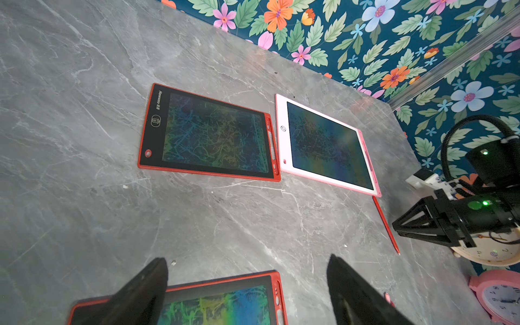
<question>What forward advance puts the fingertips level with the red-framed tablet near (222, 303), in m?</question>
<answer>Something like 0.057 meters.</answer>
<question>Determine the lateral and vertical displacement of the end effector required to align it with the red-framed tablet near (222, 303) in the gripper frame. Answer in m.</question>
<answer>It's 0.036 meters to the left and 0.144 meters down.</answer>
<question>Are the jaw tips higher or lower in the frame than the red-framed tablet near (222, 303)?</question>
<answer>The jaw tips are higher in the frame.</answer>
